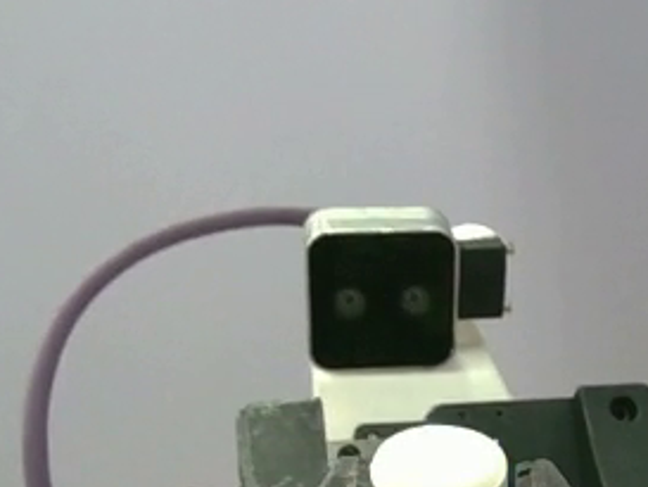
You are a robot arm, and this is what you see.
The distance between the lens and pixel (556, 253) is 743 mm.
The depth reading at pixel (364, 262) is 286 mm.
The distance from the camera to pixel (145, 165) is 719 mm.
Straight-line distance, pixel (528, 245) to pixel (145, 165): 270 mm.
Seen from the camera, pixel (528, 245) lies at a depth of 742 mm.
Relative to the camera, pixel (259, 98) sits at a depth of 725 mm.
